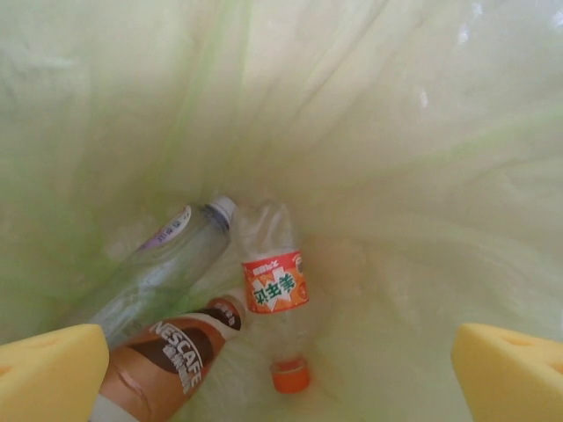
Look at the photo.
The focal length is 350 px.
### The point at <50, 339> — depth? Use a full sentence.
The picture puts the point at <50, 339> at a depth of 8.1 cm.

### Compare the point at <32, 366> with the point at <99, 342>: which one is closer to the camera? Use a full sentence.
In the depth comparison of the point at <32, 366> and the point at <99, 342>, the closer one is the point at <32, 366>.

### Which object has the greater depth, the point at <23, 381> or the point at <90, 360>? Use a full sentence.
In this photo, of the point at <23, 381> and the point at <90, 360>, the more distant one is the point at <90, 360>.

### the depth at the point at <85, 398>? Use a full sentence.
The point at <85, 398> has a depth from the camera of 8.5 cm.

